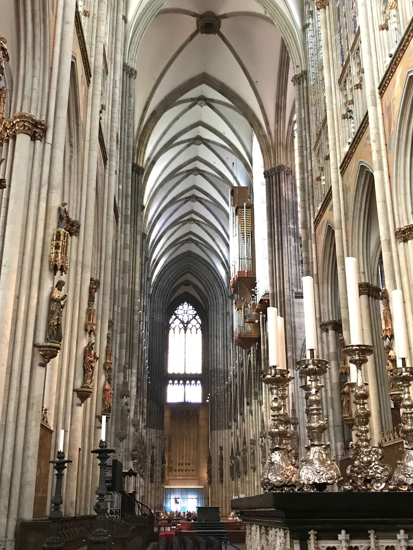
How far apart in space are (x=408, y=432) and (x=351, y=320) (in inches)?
28.8

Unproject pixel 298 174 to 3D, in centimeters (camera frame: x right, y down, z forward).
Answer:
(275, -299, 1893)

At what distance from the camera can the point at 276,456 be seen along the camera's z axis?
10.1ft

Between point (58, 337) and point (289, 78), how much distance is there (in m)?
18.6

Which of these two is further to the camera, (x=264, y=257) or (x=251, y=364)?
(x=251, y=364)

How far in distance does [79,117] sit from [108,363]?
564 centimetres

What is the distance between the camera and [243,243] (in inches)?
1160

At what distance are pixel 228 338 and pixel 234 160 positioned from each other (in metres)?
11.8

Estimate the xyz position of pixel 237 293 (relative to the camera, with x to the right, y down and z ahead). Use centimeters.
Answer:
(145, 86, 2977)

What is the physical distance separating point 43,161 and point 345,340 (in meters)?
7.52

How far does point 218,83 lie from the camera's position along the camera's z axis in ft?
86.8

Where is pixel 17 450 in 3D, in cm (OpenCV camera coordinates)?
(-222, 207, 737)

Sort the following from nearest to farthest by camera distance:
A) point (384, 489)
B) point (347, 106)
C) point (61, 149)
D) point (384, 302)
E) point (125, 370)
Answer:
point (384, 489) → point (61, 149) → point (384, 302) → point (347, 106) → point (125, 370)

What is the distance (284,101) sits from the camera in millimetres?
24549

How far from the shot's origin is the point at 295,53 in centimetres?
2004

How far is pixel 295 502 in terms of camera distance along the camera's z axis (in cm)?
232

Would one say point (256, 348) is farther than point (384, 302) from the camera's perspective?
Yes

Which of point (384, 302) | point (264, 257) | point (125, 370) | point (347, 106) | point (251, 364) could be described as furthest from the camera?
point (251, 364)

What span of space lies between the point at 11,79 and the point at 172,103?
17385 millimetres

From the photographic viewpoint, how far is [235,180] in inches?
1287

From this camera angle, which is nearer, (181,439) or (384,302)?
(384,302)

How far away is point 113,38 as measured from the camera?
16296mm

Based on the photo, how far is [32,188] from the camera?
838 cm
